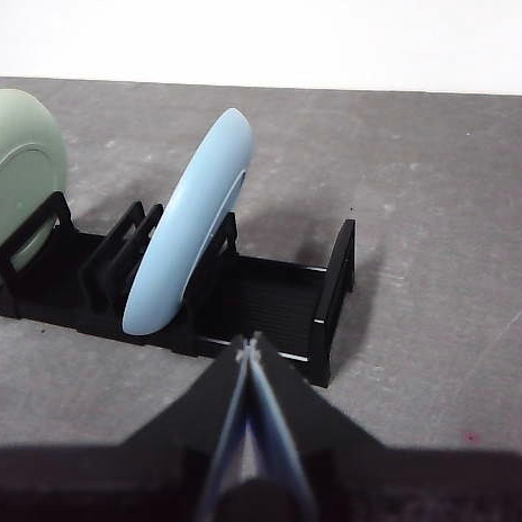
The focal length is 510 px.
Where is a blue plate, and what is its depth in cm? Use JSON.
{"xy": [207, 190], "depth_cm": 32.5}
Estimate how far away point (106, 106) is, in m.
0.827
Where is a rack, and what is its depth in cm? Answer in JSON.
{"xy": [226, 303], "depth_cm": 47.4}
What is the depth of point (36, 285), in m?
0.513
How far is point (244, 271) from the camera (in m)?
0.497
